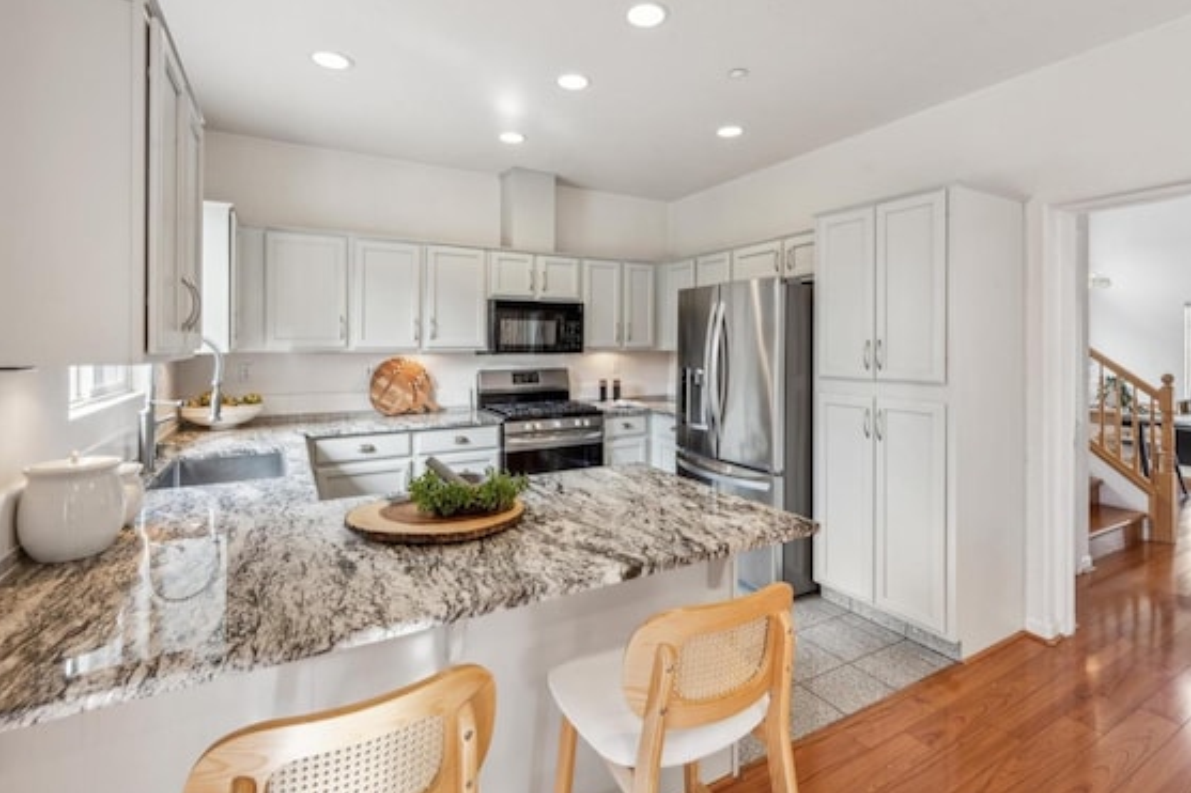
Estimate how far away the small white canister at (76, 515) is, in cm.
134.4
